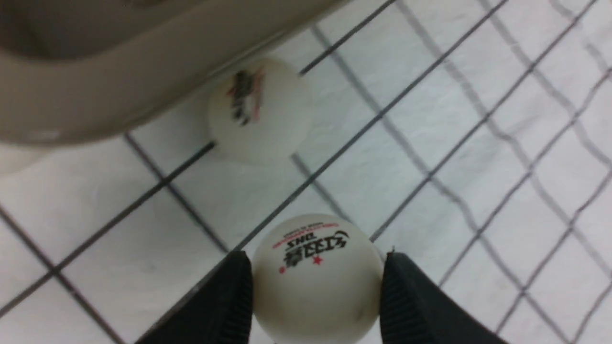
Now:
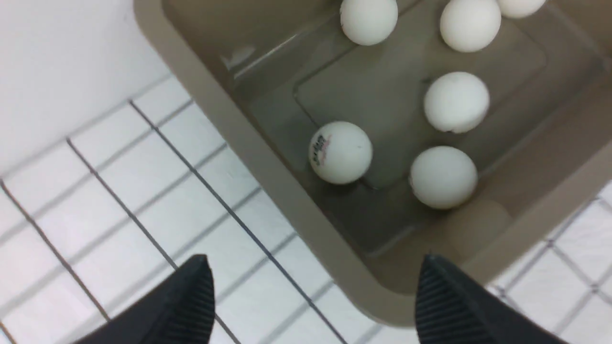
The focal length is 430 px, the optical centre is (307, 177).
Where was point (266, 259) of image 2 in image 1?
out of view
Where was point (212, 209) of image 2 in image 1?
out of view
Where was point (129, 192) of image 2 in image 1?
out of view
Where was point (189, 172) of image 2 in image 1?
out of view
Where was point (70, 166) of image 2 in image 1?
out of view
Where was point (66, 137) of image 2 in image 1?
out of view
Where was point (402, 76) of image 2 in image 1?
out of view
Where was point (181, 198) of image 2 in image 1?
out of view
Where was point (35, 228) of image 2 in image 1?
out of view
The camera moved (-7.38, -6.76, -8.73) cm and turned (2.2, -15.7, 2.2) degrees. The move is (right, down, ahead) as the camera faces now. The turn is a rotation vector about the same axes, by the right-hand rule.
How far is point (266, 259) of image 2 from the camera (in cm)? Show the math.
Match in image 1: out of view, so can't triangulate
Depth ≈ 27.3 cm
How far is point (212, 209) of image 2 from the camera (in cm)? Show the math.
Match in image 1: out of view, so can't triangulate
Depth ≈ 27.9 cm
